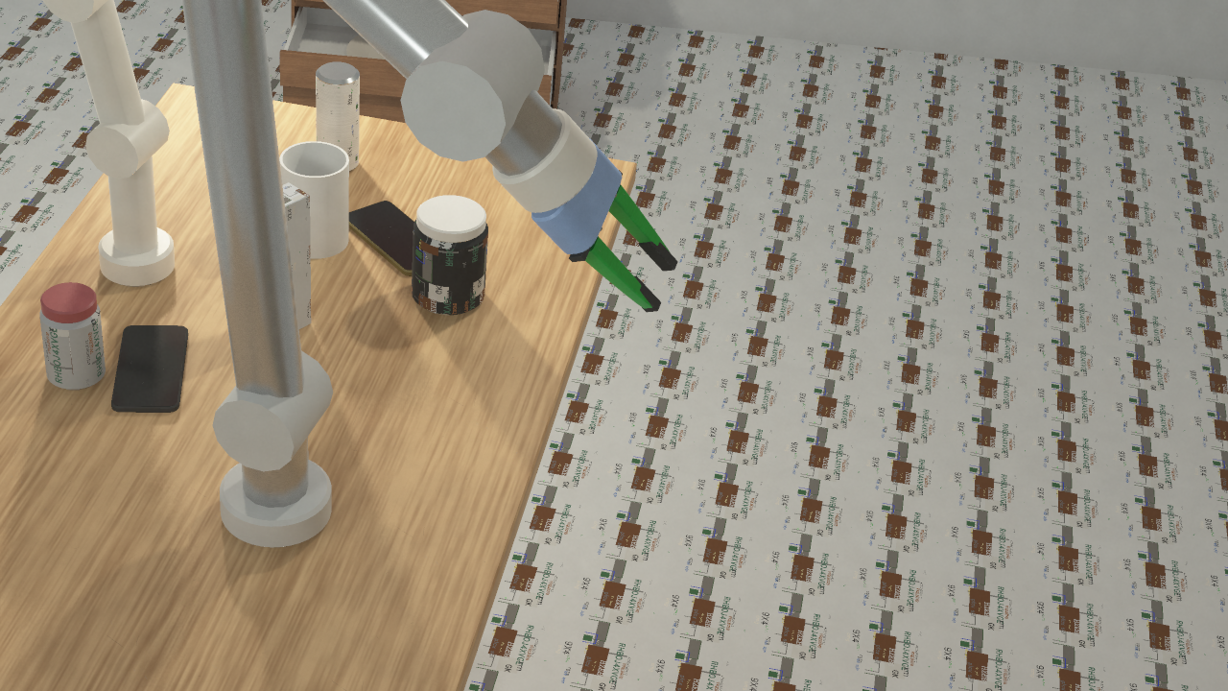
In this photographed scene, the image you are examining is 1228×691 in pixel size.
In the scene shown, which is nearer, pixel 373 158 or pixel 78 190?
pixel 373 158

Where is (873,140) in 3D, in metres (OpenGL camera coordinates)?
(0.600, 0.473, -4.401)

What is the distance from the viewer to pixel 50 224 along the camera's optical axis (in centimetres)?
384.5

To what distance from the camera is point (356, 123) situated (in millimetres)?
2354

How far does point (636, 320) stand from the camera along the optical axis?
3.760 metres

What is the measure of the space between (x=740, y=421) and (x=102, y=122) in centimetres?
171.7

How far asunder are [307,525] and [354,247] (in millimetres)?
512

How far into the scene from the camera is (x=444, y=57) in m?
1.384

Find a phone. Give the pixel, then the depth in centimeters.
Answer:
[386, 232], 227.6 centimeters

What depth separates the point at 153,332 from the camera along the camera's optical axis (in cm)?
208.3

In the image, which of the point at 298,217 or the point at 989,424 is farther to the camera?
the point at 989,424

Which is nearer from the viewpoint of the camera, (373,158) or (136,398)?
(136,398)

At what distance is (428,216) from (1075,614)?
157.8 centimetres

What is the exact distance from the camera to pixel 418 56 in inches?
55.61

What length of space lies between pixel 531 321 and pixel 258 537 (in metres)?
0.474

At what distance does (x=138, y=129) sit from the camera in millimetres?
2059

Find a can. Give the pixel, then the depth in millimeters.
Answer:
[339, 107], 2323 millimeters

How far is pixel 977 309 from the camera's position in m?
3.892

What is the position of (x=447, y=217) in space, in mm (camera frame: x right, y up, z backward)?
(-185, 143, -2121)
